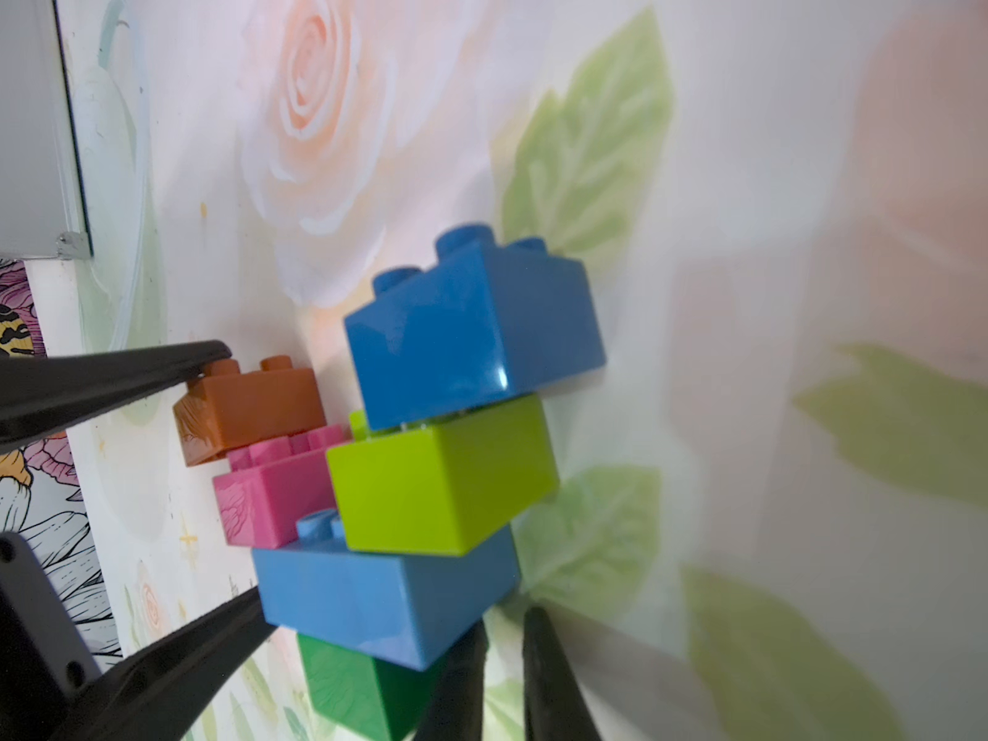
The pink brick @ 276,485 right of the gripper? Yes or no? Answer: No.
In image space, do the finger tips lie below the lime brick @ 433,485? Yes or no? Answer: Yes.
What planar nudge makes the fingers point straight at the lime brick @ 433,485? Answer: Left by 1.3cm; up by 4.0cm.
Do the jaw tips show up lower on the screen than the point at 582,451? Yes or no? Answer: Yes.
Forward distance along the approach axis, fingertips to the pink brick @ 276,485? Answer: 2.6cm.
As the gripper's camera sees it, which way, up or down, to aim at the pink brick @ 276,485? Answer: Up.
